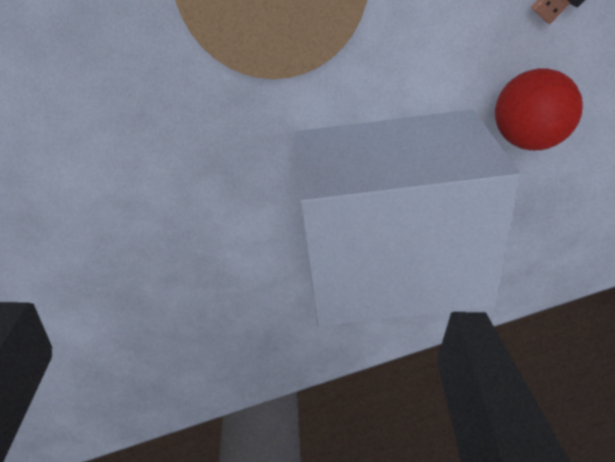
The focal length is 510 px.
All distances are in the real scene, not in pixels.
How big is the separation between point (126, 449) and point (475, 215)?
217.5 centimetres

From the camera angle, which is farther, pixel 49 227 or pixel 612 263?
pixel 612 263

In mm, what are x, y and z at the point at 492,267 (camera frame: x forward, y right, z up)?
(251, 92, -18)

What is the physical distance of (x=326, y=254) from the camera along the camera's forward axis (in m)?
0.240

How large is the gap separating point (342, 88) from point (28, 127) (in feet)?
0.533

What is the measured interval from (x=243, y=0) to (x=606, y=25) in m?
0.176

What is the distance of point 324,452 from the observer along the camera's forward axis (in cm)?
215.8

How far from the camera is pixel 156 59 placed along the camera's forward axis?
0.243 m

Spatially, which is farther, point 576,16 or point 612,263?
point 612,263

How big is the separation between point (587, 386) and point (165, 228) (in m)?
2.124

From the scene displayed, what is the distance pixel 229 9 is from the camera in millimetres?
227

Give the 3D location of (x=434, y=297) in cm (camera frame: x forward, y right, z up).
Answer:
(26.3, 6.6, -3.5)

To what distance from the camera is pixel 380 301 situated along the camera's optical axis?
26.2cm

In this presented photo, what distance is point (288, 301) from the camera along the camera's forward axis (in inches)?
13.87

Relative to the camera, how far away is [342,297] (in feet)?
0.847

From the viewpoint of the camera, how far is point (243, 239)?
1.035ft
